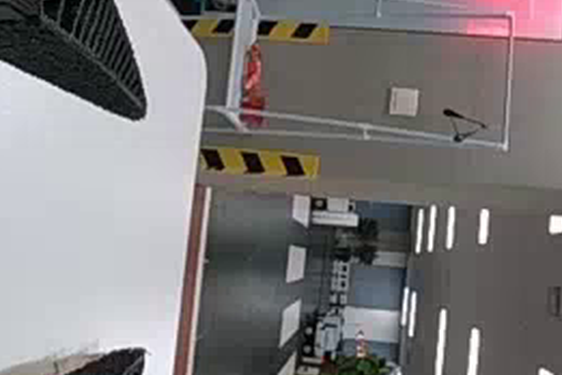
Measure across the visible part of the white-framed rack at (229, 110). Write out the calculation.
Real span: about 123.4 cm
Edge pixels: (231, 54), (510, 71)
Span in pixels = sqrt((510 - 231)^2 + (71 - 54)^2) = 280 px
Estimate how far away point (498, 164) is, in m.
2.063
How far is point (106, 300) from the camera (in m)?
0.430
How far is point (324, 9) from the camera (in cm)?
217.1
